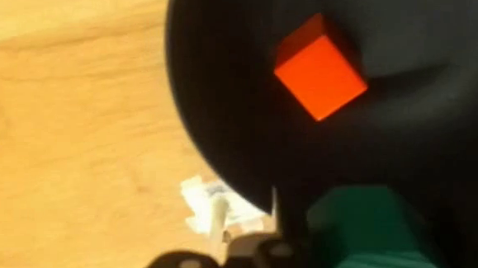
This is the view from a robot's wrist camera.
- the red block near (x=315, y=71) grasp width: 4.1 centimeters
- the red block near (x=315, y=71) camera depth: 26.3 centimeters
